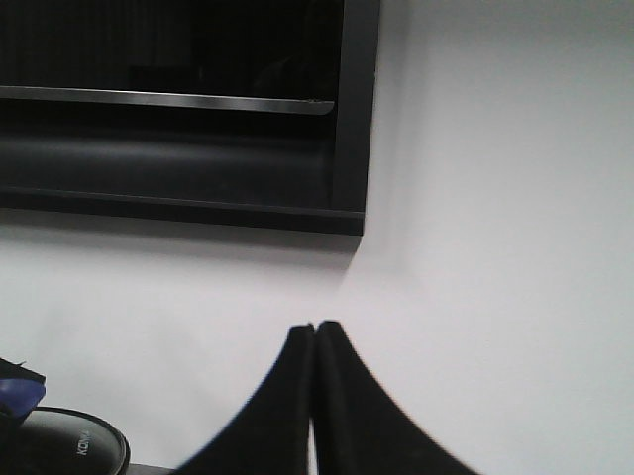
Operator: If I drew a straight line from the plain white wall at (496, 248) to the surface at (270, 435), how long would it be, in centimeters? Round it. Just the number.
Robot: 52
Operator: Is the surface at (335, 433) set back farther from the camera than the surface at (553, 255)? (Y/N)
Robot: N.
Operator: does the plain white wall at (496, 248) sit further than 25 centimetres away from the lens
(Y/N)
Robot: Y.
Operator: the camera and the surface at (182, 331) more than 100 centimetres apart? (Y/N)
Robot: N.
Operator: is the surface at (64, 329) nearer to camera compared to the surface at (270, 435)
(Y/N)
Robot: N.
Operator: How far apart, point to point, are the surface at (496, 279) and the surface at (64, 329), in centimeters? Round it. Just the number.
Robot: 51
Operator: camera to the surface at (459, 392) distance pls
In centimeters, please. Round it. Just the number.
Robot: 56
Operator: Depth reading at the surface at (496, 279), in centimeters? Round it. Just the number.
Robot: 55
